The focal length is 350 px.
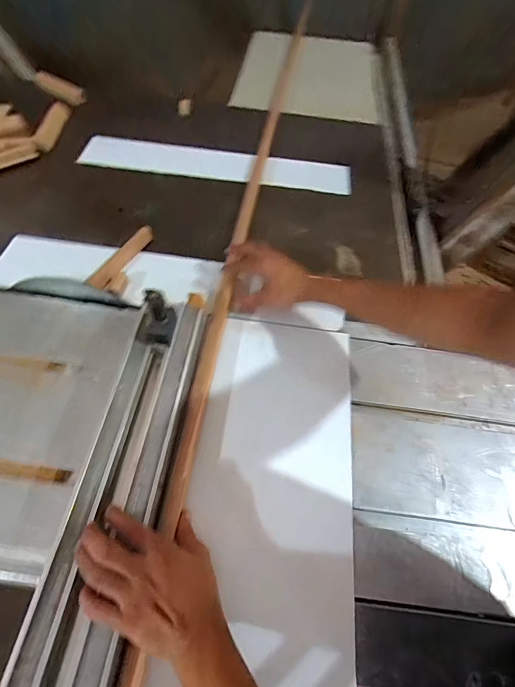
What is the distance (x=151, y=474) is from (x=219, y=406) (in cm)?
13.3

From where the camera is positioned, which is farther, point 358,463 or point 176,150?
point 176,150

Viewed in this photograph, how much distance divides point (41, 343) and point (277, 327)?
1.182ft

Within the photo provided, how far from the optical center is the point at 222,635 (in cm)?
29.2

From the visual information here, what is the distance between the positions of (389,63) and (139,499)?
4.871ft

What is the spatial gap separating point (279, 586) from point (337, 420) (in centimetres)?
22.1

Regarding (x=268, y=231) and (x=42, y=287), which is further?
(x=268, y=231)

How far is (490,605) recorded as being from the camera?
376 mm

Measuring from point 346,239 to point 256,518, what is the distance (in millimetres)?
564

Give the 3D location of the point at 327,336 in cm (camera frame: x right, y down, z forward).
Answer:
(11.4, -1.0, 57.8)

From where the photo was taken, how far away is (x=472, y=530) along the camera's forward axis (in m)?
0.43

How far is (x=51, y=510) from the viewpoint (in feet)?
1.34

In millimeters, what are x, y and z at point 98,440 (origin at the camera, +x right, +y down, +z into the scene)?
(-181, 112, 396)

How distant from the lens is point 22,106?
5.373 feet

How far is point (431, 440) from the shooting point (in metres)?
0.48

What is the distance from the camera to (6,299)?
57.1 cm

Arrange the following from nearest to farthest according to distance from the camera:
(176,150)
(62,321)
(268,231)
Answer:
(62,321) → (268,231) → (176,150)

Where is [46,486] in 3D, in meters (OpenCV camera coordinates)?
(-0.258, 0.176, 0.422)

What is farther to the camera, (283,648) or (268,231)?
(268,231)

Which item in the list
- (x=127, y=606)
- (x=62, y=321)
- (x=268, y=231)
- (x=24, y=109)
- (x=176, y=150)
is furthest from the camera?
(x=24, y=109)

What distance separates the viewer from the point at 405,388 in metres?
0.53

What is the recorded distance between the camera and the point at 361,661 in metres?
0.34

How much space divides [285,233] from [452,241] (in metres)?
0.41
